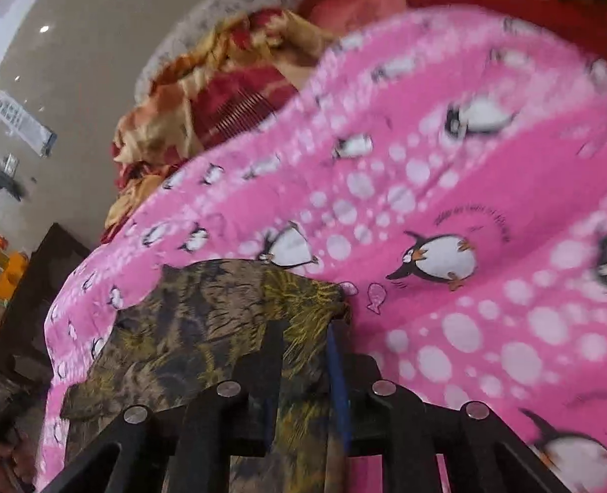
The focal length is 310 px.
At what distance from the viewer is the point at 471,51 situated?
0.215 m

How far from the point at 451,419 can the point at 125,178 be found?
795 millimetres

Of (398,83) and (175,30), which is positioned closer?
(398,83)

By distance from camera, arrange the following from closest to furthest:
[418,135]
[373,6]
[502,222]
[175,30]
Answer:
1. [502,222]
2. [418,135]
3. [373,6]
4. [175,30]

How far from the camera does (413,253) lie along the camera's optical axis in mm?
179

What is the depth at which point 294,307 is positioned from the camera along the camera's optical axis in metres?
0.208

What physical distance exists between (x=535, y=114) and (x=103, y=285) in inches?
22.01

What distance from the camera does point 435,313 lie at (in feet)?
0.505

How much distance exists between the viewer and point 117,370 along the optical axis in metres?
0.285

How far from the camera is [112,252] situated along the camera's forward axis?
450mm

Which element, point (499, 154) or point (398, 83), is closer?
point (499, 154)

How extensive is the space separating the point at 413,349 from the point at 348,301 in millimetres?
57

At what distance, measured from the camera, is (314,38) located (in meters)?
0.616

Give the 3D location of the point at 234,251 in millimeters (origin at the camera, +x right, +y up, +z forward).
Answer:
(-63, -5, 276)

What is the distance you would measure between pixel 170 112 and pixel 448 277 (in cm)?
74.9

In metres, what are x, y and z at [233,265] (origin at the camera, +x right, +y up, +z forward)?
(-0.060, -0.016, 0.257)

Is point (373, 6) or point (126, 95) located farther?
point (126, 95)

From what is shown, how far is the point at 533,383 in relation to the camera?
0.101m

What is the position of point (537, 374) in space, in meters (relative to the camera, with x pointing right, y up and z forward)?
(0.110, -0.059, 0.102)

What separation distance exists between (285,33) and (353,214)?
2.089ft

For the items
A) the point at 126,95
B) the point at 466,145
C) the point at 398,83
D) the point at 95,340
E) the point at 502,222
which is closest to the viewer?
the point at 502,222

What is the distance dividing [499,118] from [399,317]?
5.93 inches

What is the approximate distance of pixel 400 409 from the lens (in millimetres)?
67
